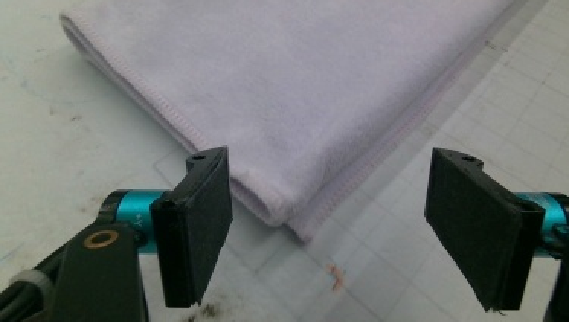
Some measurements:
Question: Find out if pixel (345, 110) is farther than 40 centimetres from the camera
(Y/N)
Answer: N

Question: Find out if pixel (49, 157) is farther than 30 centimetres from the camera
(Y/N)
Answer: N

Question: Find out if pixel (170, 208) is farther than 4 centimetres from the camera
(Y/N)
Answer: Y

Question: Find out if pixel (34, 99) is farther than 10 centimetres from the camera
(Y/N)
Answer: Y

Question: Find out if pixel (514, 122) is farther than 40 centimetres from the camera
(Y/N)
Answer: N

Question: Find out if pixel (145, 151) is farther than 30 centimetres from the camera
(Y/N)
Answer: N

